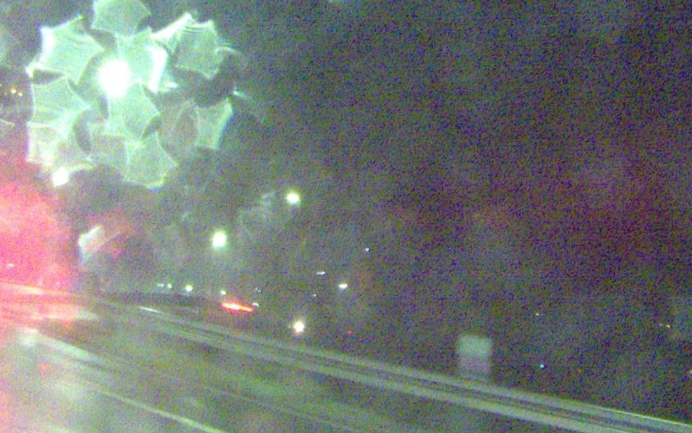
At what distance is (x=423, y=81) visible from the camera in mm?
18666

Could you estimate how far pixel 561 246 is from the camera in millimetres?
24275

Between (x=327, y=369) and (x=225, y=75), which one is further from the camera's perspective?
(x=225, y=75)

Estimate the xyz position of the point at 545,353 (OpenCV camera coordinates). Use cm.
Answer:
(379, 254, 1724)

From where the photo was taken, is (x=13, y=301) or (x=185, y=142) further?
(x=185, y=142)

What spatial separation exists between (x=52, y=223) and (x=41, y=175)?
1.52m

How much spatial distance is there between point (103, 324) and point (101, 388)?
762 centimetres

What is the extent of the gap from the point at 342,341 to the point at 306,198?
388 inches

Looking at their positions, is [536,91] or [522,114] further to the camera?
[522,114]

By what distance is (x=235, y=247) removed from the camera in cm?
2614

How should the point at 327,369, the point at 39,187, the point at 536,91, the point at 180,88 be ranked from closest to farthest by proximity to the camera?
1. the point at 327,369
2. the point at 536,91
3. the point at 39,187
4. the point at 180,88

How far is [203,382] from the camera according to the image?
470 inches

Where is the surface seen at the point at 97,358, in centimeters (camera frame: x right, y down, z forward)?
(-401, 219, 1370)

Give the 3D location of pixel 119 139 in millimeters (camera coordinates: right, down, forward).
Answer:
(-11264, -3712, 42683)

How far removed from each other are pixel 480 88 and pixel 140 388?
14.2m

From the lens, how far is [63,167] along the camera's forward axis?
20.5 m

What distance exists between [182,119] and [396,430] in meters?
27.8

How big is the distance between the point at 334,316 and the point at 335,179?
7.12 metres

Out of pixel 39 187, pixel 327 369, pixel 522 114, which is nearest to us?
pixel 327 369

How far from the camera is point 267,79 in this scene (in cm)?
3035

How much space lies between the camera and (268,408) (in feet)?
35.7

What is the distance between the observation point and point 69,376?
392 inches

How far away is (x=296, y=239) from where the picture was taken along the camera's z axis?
28.9 meters
